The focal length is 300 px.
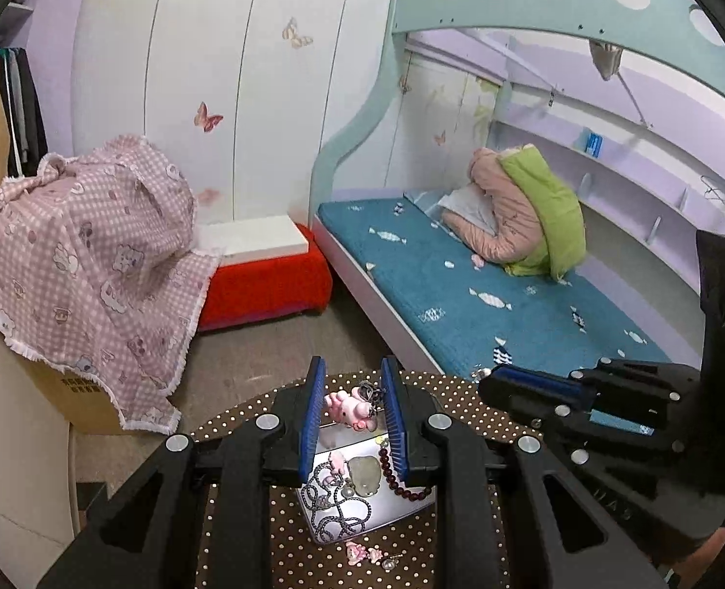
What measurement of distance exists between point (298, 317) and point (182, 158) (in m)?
0.900

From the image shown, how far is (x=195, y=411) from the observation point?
2.977ft

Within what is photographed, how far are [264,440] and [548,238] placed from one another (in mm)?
1309

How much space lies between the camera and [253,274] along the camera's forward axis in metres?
1.095

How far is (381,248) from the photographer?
3.837 feet

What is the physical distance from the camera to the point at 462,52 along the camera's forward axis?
1.141 metres

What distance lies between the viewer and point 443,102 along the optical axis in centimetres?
134.8

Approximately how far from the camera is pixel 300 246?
3.867ft

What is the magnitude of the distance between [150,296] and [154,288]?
0.042 meters

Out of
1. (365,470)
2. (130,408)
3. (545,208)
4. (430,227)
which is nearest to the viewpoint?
(365,470)

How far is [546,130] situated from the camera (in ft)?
4.188

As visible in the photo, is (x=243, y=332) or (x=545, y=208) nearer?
(x=545, y=208)

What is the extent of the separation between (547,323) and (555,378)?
101.9 cm

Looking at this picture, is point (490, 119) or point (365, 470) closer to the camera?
point (365, 470)

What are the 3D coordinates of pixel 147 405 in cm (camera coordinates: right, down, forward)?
(-58.5, 30.8, 61.8)

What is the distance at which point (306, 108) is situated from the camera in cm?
110.4

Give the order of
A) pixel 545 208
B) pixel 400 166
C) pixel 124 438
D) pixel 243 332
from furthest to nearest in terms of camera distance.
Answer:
pixel 400 166 → pixel 243 332 → pixel 545 208 → pixel 124 438

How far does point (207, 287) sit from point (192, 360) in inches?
13.14

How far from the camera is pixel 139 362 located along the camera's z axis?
23.22 inches

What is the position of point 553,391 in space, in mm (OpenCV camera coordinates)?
(92, 47, 117)

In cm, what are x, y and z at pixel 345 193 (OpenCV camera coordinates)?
(-8.5, -51.3, 145.0)

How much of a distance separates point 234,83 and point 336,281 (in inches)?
42.39

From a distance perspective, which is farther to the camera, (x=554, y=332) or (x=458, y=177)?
(x=458, y=177)
